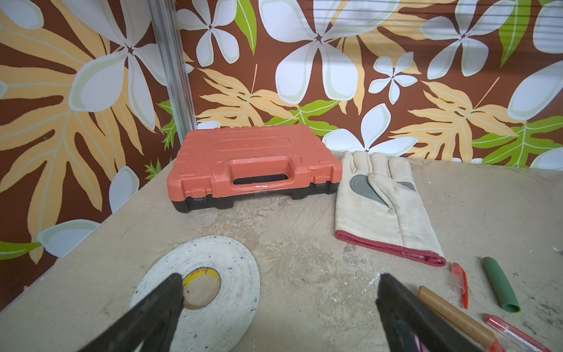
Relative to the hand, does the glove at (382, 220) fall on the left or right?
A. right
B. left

A. right

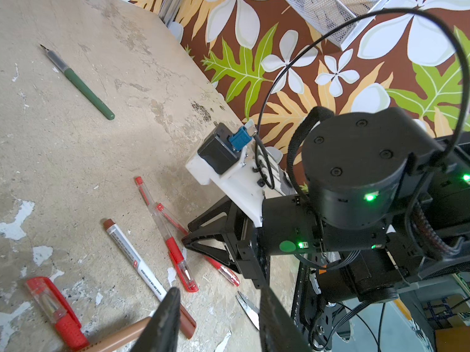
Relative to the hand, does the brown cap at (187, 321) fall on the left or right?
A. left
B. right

A. left

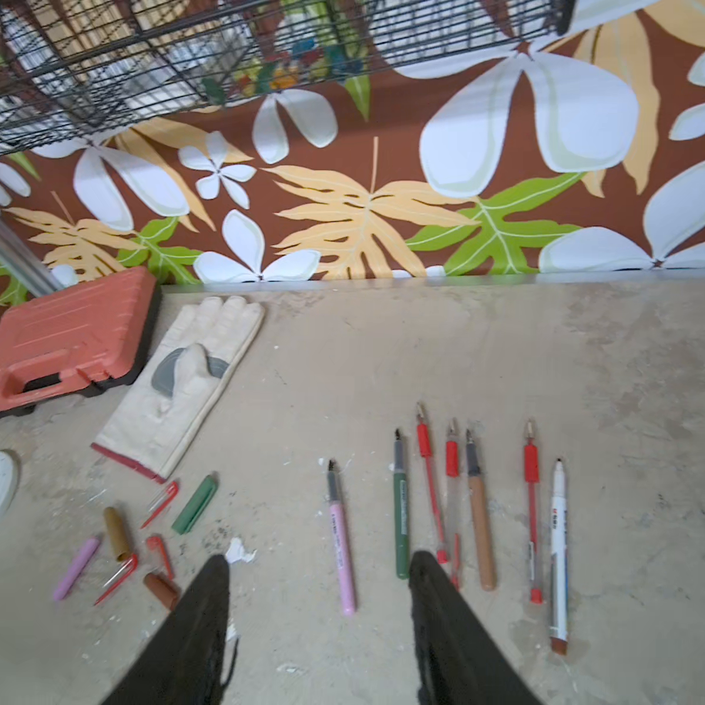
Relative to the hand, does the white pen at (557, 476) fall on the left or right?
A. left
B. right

B. right

